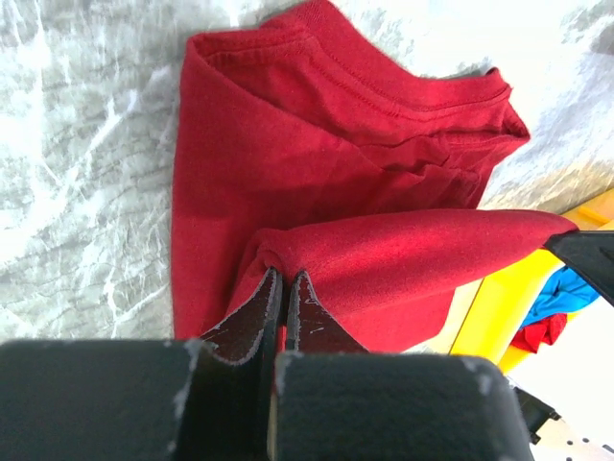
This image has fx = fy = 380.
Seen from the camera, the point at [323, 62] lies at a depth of 17.2 centimeters.
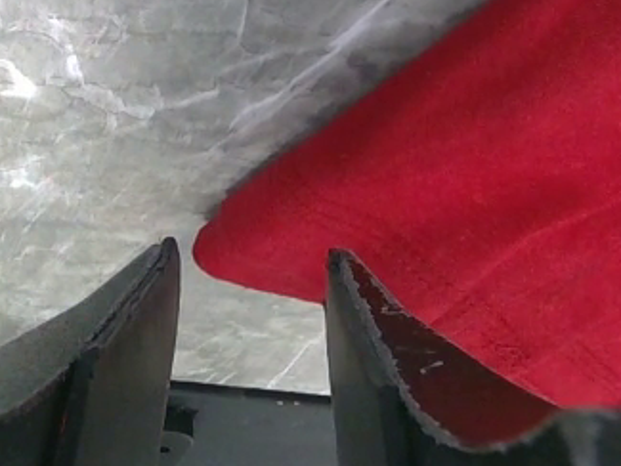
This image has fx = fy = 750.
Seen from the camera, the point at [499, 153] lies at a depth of 17.4 centimeters.
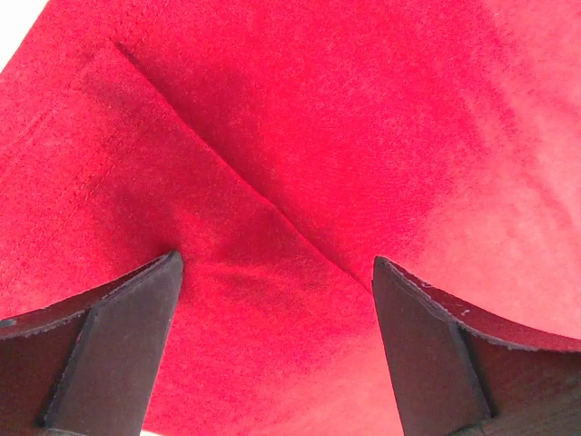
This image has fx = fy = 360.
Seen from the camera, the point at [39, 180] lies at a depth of 12.1 centimeters.
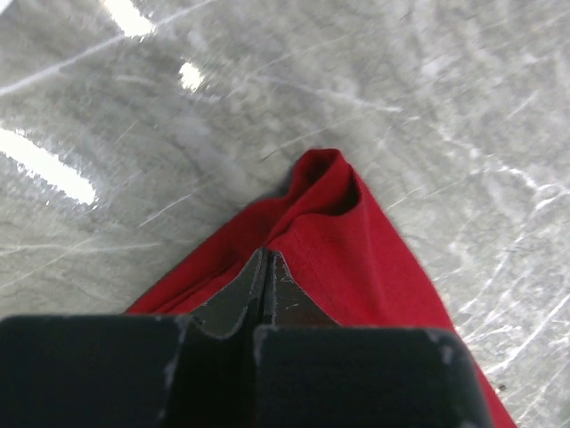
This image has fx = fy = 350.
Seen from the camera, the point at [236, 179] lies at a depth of 18.7 centimeters.
